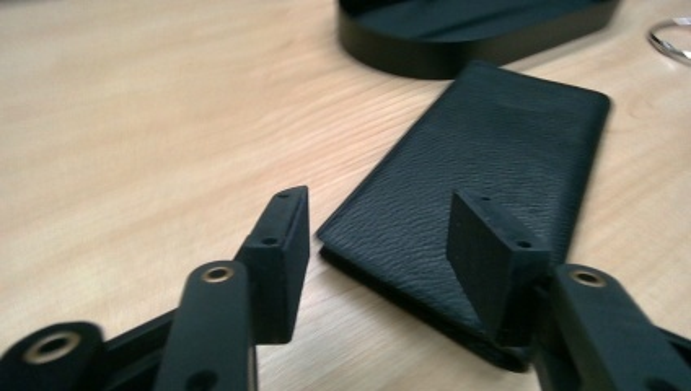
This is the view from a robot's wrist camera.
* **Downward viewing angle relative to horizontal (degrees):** 49 degrees
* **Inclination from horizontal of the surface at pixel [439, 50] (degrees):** 88 degrees
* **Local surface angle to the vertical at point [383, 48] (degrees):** 1 degree
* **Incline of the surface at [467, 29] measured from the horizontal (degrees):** 2 degrees
